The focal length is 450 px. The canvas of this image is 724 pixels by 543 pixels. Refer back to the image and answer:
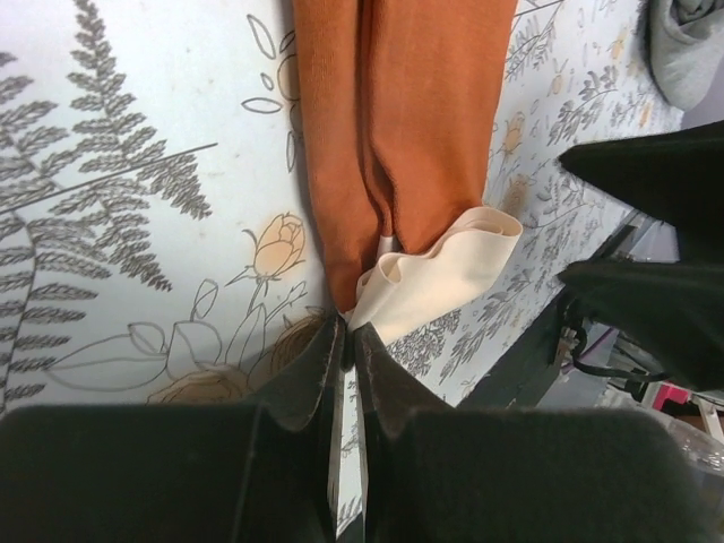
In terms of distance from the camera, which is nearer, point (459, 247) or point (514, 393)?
point (459, 247)

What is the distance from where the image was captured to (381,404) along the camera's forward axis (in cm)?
7.8

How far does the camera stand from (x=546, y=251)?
0.30 metres

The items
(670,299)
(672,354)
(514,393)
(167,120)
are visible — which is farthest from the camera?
(514,393)

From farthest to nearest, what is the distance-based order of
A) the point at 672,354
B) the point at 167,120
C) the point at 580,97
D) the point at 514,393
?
the point at 514,393, the point at 580,97, the point at 672,354, the point at 167,120

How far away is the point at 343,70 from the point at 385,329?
0.08 metres

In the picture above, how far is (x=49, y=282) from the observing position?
3.28 inches

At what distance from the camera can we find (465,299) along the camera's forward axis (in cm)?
16.9

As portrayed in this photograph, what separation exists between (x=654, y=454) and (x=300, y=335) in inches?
4.60

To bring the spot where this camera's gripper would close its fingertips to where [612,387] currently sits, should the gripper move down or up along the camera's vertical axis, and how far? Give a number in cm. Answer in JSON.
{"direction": "down", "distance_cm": 18.4}

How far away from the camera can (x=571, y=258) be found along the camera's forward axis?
13.95 inches

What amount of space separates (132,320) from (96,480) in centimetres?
7.5

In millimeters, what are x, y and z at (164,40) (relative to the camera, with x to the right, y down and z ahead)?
(-36, -45, 85)

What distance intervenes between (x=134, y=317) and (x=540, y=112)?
20.9cm

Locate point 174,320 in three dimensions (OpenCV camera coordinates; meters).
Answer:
(-0.043, 0.011, 0.106)

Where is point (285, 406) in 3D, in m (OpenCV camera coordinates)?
(-0.012, 0.023, 0.077)

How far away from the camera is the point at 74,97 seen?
0.08 meters

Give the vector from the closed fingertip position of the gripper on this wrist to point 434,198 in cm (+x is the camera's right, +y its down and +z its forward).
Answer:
(2.9, -4.4, 0.3)

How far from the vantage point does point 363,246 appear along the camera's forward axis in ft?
0.45

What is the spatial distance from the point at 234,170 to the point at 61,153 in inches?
1.42

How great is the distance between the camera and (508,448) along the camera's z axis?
32mm

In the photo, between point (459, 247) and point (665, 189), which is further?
point (665, 189)

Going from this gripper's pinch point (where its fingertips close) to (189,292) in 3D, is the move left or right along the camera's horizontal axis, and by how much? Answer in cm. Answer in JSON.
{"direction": "left", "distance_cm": 3.8}

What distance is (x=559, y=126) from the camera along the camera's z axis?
246mm

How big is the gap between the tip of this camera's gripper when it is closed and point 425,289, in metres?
0.03

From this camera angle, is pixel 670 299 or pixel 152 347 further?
pixel 670 299
